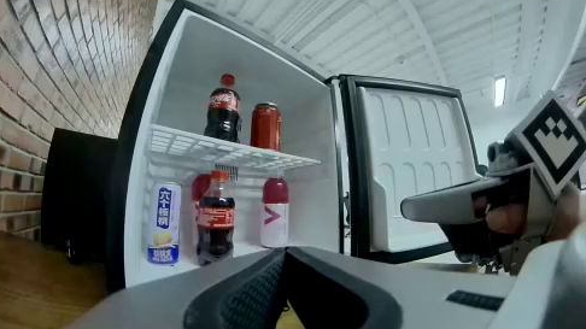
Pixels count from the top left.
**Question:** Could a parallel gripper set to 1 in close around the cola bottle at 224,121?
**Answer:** no

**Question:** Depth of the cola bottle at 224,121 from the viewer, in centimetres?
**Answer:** ~31.8 cm

